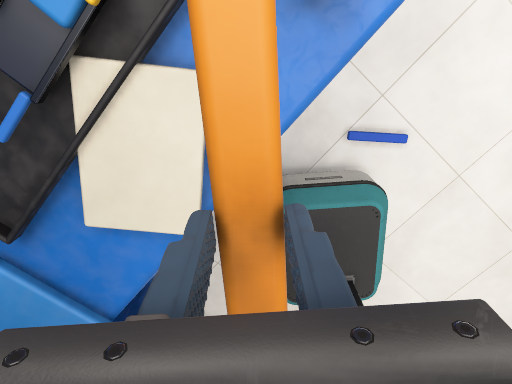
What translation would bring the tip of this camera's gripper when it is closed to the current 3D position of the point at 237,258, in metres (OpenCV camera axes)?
(-0.006, 0.018, 0.004)

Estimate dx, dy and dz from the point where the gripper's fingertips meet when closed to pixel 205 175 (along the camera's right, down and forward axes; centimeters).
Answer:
(-8.4, -4.5, 40.4)

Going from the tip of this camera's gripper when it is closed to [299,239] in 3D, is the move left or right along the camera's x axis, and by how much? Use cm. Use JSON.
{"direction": "right", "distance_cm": 2.0}

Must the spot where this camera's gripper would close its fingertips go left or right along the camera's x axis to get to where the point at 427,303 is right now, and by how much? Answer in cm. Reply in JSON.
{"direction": "right", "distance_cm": 4.2}

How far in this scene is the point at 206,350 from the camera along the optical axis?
66 mm

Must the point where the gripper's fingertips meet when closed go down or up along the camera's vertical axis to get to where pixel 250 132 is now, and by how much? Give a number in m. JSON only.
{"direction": "up", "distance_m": 0.042}

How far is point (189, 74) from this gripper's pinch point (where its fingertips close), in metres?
0.380

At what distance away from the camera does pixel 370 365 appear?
60 mm

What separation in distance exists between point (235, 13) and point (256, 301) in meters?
0.138

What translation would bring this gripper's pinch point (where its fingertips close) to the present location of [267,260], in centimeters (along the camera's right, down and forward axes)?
(0.9, 1.9, 0.4)

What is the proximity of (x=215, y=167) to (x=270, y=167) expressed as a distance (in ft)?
0.082

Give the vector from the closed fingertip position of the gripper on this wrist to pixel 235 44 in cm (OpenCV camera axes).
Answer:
(-0.5, -7.4, -3.4)

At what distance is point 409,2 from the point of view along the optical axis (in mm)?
1132

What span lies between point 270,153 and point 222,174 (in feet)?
0.078

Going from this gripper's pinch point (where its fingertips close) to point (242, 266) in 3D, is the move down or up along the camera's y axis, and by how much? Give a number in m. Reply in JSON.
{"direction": "down", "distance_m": 0.022}

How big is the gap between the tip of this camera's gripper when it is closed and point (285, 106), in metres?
0.396

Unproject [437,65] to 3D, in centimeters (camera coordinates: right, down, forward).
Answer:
(67.1, -46.8, 121.3)

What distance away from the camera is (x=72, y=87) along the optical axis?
484mm

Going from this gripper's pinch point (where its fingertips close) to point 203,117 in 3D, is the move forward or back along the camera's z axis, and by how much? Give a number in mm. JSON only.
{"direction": "back", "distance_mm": 20}

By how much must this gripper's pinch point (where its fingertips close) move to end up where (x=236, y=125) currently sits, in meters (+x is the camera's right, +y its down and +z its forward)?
(-0.005, -0.045, -0.022)
